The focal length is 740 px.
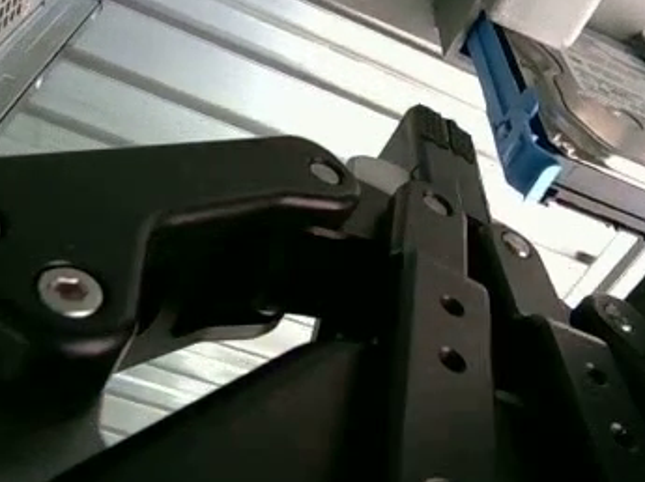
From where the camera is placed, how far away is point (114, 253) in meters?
0.08

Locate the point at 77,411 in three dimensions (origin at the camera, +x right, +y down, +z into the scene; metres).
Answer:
(-0.024, 0.017, 0.076)

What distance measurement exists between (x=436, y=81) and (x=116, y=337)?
0.32 meters

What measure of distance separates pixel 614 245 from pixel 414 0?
7.80 inches

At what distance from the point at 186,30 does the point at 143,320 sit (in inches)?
11.58

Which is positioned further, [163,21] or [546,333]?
[163,21]

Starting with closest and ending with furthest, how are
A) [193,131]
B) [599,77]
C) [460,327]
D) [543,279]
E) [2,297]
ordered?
[2,297] → [460,327] → [543,279] → [599,77] → [193,131]

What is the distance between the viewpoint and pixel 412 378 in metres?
0.08

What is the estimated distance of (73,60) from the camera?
0.38 meters

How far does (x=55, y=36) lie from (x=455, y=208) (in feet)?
0.79

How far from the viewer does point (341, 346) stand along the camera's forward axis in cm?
9.1

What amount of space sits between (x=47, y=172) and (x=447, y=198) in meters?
0.07

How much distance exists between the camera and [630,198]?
0.23 m

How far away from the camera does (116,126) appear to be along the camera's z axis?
399 mm

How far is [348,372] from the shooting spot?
0.09 m

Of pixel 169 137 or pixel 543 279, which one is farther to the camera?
pixel 169 137

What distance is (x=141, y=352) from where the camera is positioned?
97 mm

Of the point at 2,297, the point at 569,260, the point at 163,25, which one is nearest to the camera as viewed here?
the point at 2,297

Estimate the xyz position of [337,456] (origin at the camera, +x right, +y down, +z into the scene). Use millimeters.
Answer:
(2, 22, 76)

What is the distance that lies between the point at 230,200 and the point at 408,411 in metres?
0.04

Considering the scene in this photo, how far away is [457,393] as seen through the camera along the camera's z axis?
80mm

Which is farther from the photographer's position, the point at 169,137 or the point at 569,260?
the point at 569,260

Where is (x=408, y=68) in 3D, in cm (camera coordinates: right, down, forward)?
(4.4, -8.8, 37.0)
